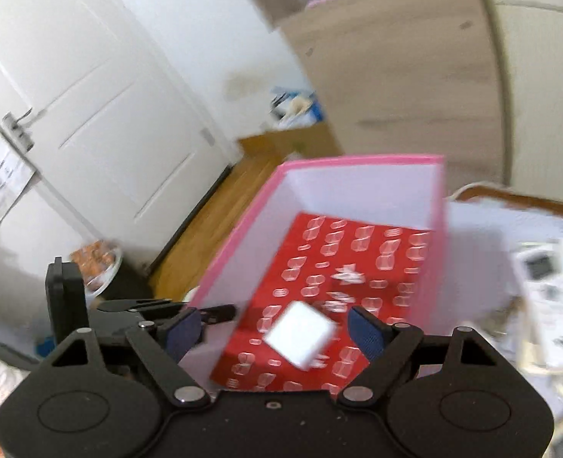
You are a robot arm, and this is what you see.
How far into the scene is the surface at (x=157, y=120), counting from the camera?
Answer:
About 123cm.
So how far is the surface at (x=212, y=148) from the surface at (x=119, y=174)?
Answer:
About 54cm.
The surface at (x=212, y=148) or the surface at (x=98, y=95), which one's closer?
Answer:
The surface at (x=98, y=95).
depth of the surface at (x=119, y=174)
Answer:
About 112cm.
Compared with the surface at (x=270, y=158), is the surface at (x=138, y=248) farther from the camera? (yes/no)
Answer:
No.
